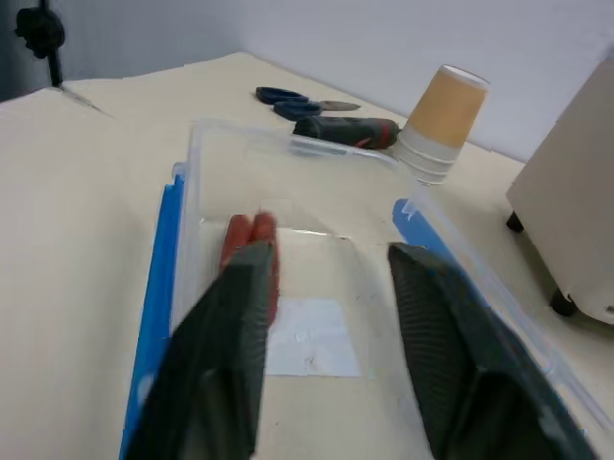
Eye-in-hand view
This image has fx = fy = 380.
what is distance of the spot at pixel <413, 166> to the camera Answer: 43.5 cm.
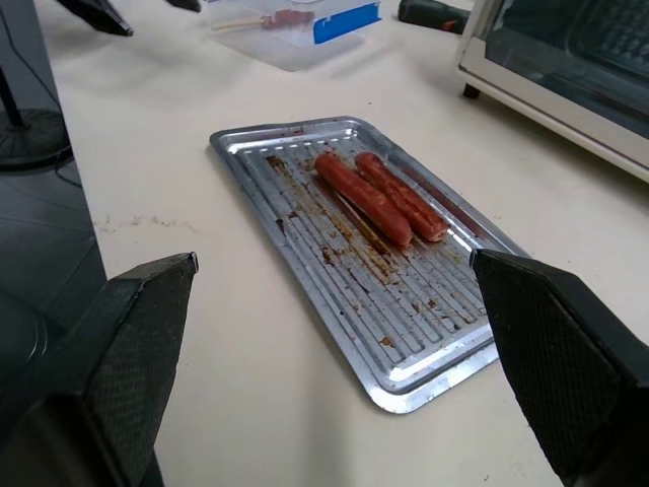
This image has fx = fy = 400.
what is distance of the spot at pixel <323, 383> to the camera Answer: 18.3 cm.
